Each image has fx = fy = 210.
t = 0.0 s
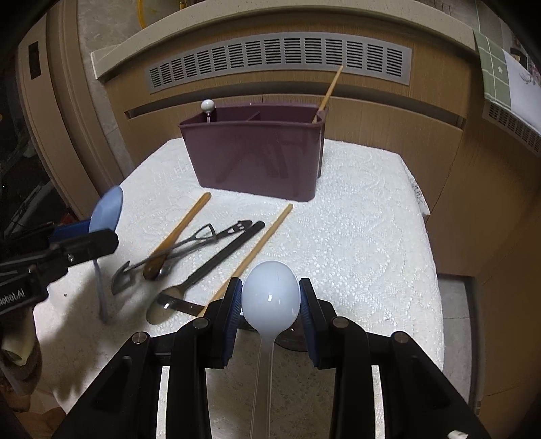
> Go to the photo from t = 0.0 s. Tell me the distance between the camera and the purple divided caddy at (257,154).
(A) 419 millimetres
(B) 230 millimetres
(B) 230 millimetres
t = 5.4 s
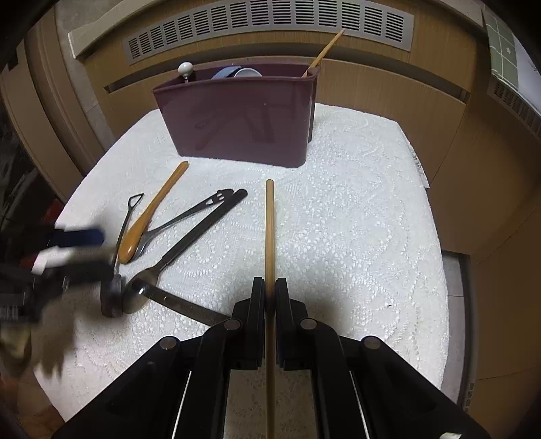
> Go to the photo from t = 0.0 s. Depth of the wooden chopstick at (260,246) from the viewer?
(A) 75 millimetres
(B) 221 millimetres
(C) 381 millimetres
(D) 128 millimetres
(B) 221 millimetres
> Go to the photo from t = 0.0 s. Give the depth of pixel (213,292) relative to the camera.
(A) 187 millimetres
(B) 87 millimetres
(A) 187 millimetres
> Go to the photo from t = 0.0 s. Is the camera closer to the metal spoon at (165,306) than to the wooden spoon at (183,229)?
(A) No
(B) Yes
(B) Yes
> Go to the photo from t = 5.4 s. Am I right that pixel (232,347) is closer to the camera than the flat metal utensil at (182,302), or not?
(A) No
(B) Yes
(B) Yes
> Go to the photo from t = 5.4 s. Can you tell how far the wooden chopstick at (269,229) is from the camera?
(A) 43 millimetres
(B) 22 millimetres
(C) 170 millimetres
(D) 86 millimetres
(C) 170 millimetres
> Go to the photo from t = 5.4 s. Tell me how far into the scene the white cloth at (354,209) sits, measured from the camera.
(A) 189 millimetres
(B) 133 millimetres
(A) 189 millimetres
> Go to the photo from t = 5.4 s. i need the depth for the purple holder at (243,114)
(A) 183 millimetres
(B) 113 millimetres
(A) 183 millimetres
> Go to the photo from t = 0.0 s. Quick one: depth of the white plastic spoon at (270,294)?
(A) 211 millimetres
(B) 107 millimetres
(B) 107 millimetres
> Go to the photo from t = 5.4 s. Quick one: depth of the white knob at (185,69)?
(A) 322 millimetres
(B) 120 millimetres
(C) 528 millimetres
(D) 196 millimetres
(D) 196 millimetres
